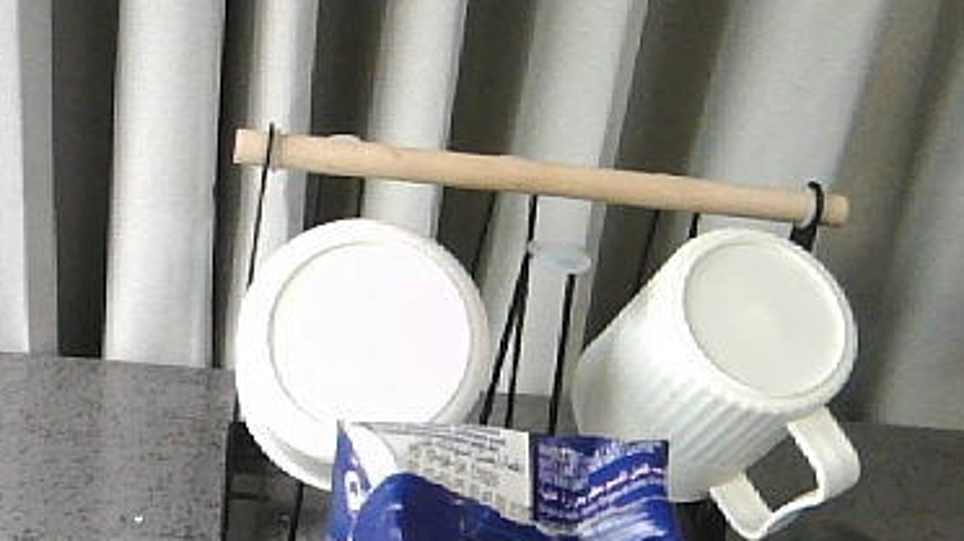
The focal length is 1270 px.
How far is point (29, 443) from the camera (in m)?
0.595
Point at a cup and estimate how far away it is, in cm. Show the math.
Position in the image: (729, 355)
Opposite edges: (640, 290), (849, 484)
Size in pixels = √((849 - 640)² + (484 - 290)²) = 285 px
Real size ≈ 10.0 cm
Distance = focal length × real size / size in pixels = 1270 × 10.0 / 285 = 44.6 cm
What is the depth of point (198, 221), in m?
0.659
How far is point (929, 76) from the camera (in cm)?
70.8
